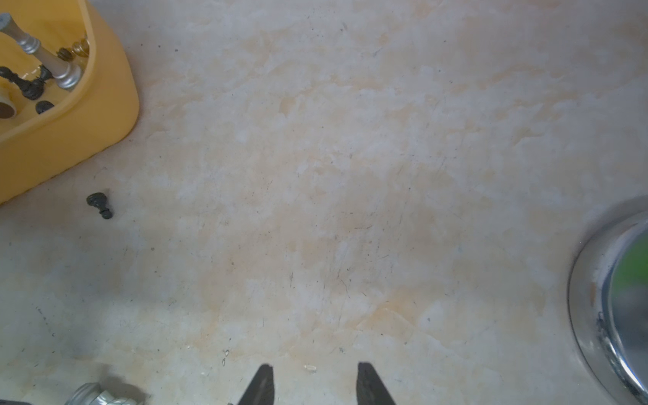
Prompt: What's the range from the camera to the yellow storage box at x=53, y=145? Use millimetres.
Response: 228mm

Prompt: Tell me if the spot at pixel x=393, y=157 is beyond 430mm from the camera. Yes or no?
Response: No

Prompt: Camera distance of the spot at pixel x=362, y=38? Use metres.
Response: 0.267m

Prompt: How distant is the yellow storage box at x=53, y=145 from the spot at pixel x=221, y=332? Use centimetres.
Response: 22.0cm

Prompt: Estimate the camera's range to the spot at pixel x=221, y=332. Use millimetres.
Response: 207mm

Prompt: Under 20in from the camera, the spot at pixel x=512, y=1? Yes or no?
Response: Yes

